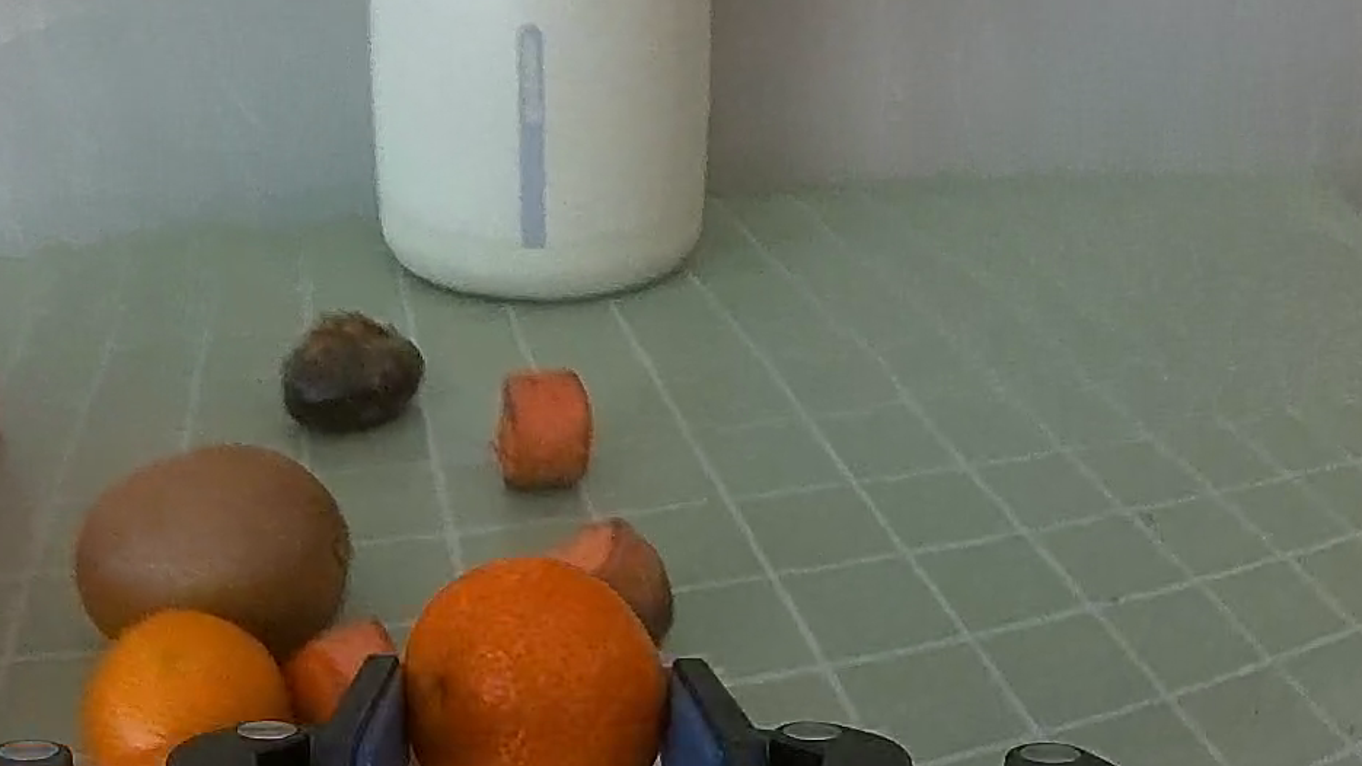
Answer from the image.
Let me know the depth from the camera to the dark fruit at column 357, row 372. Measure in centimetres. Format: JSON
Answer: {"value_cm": 31.3}
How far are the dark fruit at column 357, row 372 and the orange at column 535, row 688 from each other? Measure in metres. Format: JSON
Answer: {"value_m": 0.201}
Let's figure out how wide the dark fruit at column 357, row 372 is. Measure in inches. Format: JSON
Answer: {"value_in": 1.4}
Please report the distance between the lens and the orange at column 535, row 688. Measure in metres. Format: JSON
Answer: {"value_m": 0.125}
